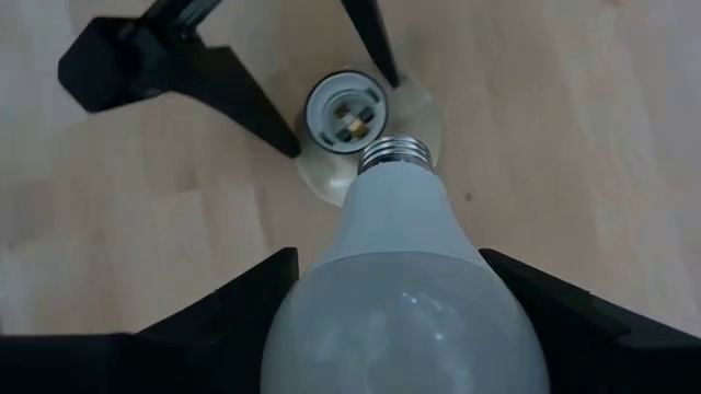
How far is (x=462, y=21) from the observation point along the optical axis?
0.733 ft

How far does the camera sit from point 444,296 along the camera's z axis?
0.06 m

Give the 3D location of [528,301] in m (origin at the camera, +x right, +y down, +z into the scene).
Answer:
(0.038, 0.022, 0.078)

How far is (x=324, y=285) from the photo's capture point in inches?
2.62

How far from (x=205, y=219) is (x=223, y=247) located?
2.5 centimetres

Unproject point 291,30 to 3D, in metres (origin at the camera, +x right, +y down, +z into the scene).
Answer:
(-0.043, -0.117, 0.247)

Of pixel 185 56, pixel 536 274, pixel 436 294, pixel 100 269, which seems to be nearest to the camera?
pixel 436 294

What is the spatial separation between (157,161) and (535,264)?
10.74 inches

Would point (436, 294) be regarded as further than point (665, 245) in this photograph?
No

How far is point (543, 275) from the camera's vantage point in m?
0.09

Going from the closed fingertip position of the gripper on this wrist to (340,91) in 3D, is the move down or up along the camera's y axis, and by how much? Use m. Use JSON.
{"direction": "up", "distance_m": 0.070}

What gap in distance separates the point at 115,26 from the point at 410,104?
0.16 metres

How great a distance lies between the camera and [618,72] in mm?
205

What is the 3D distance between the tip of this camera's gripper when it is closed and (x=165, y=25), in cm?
13.7

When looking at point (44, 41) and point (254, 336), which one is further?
point (44, 41)

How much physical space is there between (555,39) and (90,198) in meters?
0.35

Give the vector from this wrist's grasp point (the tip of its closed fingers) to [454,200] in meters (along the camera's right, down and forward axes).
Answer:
(0.053, -0.017, 0.116)

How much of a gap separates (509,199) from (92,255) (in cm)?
31.2

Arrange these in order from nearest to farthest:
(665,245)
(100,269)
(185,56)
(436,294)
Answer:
1. (436,294)
2. (185,56)
3. (665,245)
4. (100,269)

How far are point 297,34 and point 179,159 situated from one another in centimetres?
12.6

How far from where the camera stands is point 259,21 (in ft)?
0.83

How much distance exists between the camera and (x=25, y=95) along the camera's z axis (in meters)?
0.29

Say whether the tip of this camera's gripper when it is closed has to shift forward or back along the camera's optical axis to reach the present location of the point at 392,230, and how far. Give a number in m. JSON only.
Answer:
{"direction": "back", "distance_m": 0.038}

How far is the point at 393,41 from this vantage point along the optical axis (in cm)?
23.2

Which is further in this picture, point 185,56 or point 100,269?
point 100,269

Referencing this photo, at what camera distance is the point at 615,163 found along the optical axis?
0.21 metres

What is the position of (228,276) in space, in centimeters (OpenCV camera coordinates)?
(-9.1, 5.6, 25.8)
